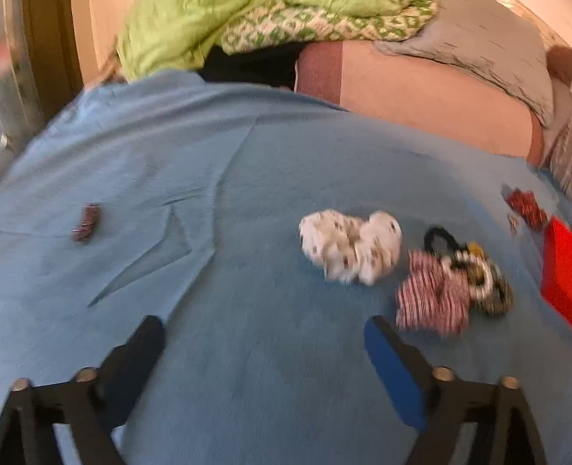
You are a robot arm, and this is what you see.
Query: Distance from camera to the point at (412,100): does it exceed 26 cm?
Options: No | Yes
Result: Yes
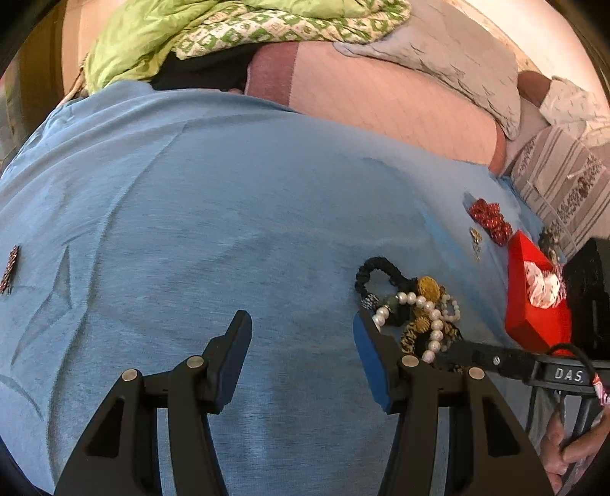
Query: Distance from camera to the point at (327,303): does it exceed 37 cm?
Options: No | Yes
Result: No
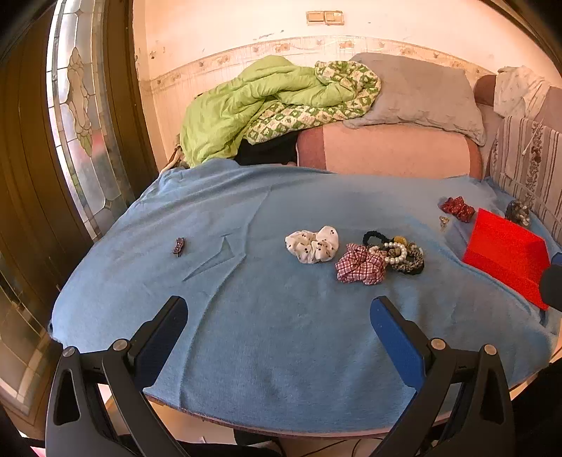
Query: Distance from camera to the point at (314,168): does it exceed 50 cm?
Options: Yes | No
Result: Yes
